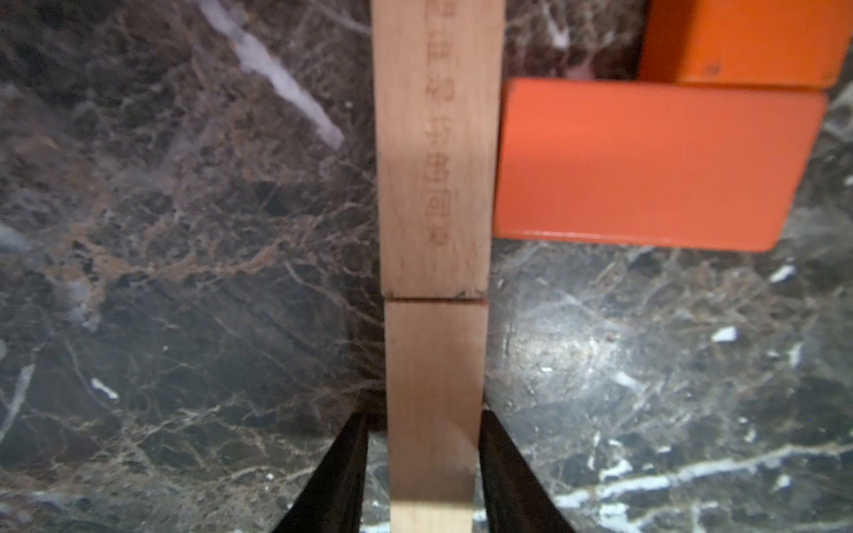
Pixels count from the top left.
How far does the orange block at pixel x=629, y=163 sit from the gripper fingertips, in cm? The distance separating the orange block at pixel x=629, y=163 from the fingertips is 8.8 centimetres.
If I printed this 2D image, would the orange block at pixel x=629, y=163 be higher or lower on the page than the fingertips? In the 2D image, the orange block at pixel x=629, y=163 appears higher than the fingertips.
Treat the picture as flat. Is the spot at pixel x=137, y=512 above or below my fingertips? The spot at pixel x=137, y=512 appears below the fingertips in the picture.
